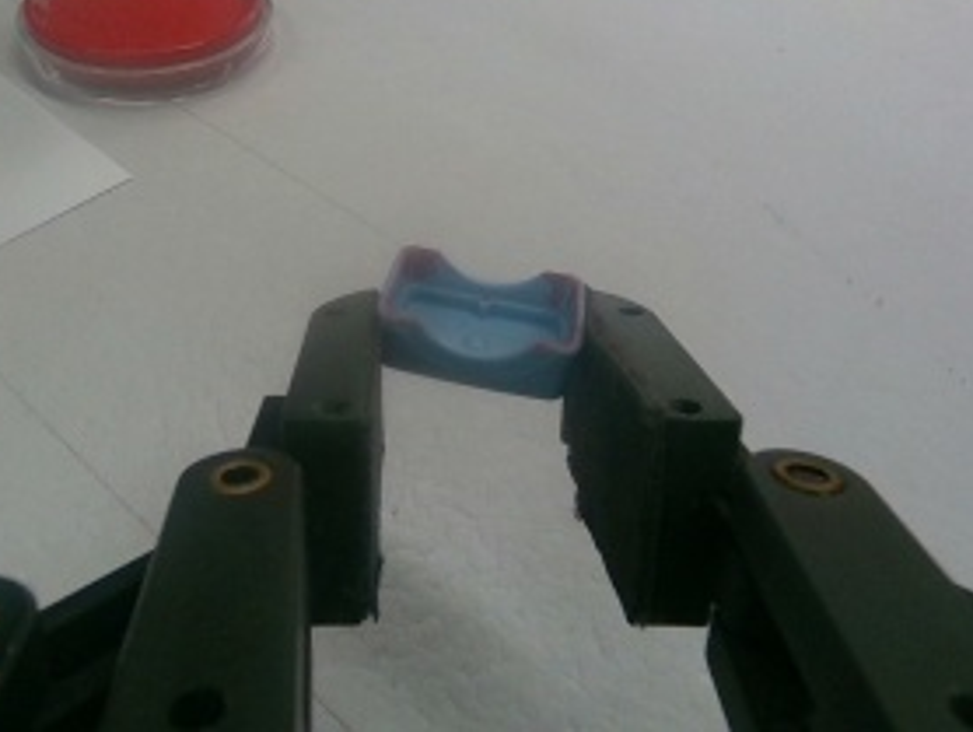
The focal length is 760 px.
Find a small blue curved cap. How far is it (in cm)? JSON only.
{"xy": [488, 337], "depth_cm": 8.3}
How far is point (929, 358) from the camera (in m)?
0.19
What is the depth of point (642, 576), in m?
0.07
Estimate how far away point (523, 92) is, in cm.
25.1
